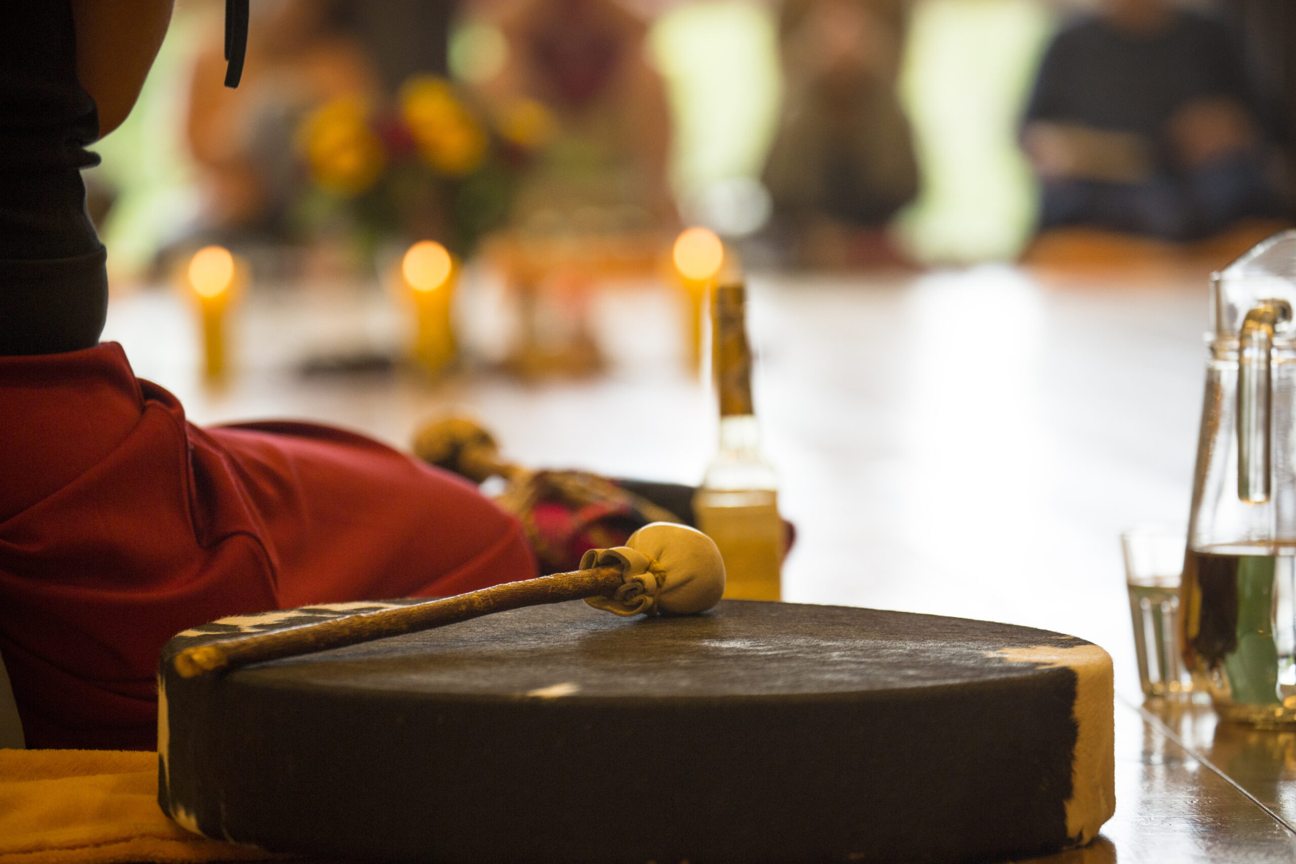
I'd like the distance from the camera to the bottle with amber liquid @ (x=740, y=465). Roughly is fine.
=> 157 centimeters
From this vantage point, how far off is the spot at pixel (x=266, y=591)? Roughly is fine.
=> 138 centimeters
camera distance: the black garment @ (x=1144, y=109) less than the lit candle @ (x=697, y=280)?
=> no
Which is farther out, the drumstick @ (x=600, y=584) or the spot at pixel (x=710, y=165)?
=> the spot at pixel (x=710, y=165)
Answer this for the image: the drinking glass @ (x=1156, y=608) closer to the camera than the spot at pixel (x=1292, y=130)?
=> yes
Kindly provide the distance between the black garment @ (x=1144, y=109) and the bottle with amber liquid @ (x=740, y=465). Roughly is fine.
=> 359 centimeters
